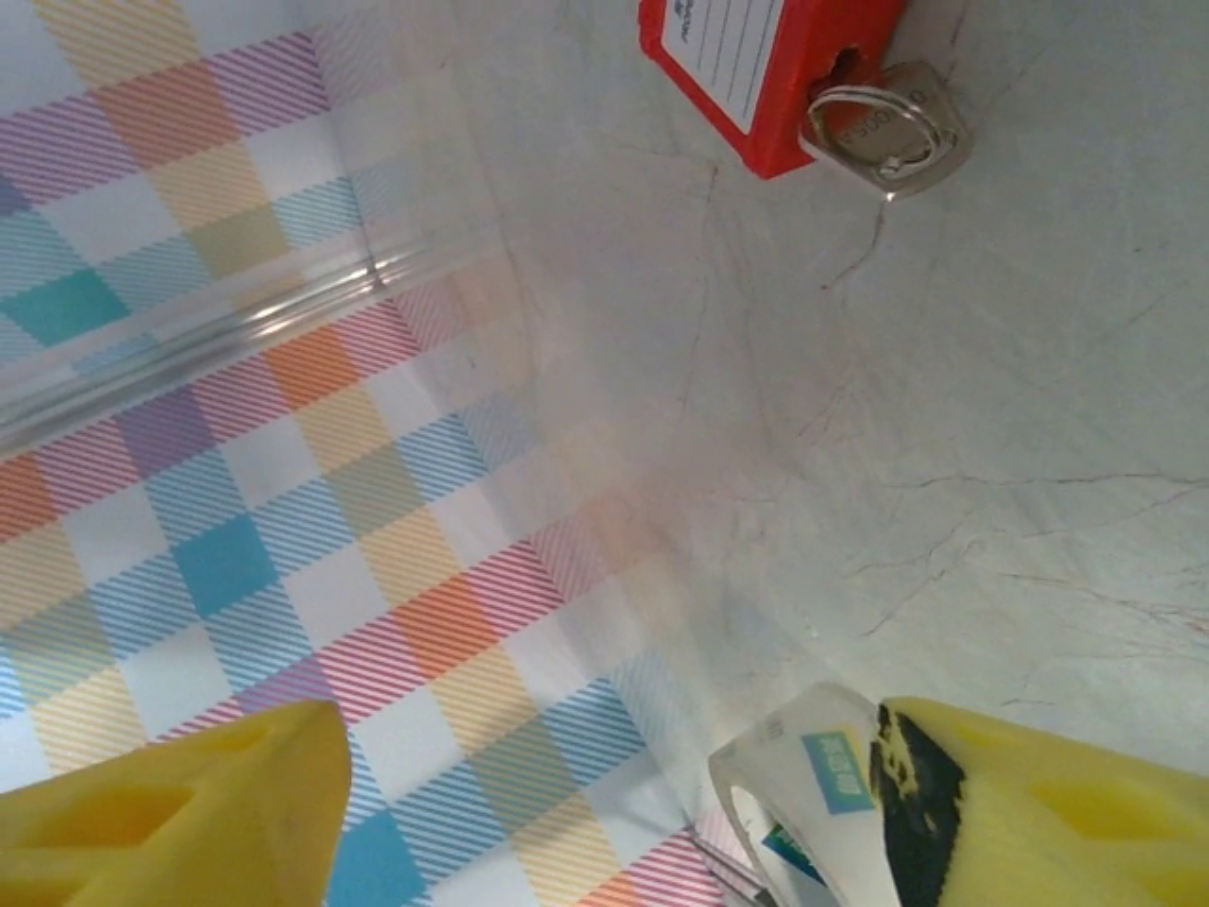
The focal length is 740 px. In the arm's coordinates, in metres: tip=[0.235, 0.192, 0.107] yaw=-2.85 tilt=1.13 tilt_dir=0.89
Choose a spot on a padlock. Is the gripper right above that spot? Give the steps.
Padlock: pixel (764, 55)
Going straight down, the gripper lands at: (1130, 417)
Gap right in the picture ~ -0.075 m
Gap up in the picture ~ 0.031 m
Picture right, in the arm's axes = (cos(yaw), sin(yaw)) = (cos(-2.85), sin(-2.85)) = (-0.958, -0.287)
Picture up, in the arm's axes = (-sin(yaw), cos(yaw)) = (0.287, -0.958)
Move = gap right * picture right + gap up * picture up = -0.075 * (-0.958, -0.287) + 0.031 * (0.287, -0.958) = (0.081, -0.008) m
New position = tip + move = (0.235, 0.192) + (0.081, -0.008) = (0.316, 0.184) m
Distance to move = sqrt(0.081**2 + (-0.008)**2) = 0.081 m
Lined up (within 0.02 m)? 0.081 >= 0.02, so no
